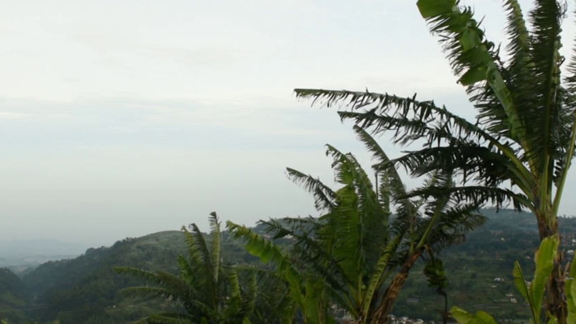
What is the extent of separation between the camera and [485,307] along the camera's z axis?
55089mm

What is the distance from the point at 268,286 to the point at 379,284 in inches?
337

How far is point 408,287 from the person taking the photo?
2701 inches

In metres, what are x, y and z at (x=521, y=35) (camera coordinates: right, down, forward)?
(2.81, -1.52, 7.27)

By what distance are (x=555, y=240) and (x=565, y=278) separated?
0.61 m

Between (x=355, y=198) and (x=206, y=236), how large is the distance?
968 cm

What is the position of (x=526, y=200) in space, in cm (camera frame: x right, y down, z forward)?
(269, 44, 673)

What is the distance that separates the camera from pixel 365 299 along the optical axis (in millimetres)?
9465

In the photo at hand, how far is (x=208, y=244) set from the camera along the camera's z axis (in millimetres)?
18315

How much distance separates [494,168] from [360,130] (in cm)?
316

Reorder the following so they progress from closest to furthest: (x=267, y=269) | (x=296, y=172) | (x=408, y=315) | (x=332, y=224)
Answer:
1. (x=332, y=224)
2. (x=296, y=172)
3. (x=267, y=269)
4. (x=408, y=315)

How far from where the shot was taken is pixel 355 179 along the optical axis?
9.93m

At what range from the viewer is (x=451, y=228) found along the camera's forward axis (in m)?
9.36

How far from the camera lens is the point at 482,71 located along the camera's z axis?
6.58 metres

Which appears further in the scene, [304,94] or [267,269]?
[267,269]

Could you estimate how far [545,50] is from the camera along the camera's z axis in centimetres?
644

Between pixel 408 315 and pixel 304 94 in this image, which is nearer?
pixel 304 94

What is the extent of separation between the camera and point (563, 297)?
585 centimetres

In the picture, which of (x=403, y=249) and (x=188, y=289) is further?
(x=188, y=289)

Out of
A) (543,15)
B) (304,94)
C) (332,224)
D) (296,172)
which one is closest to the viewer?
(543,15)

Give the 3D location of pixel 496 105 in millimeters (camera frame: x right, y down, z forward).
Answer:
(2465, -662, 7119)

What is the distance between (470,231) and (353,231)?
2.56 meters

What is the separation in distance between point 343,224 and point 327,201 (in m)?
2.25
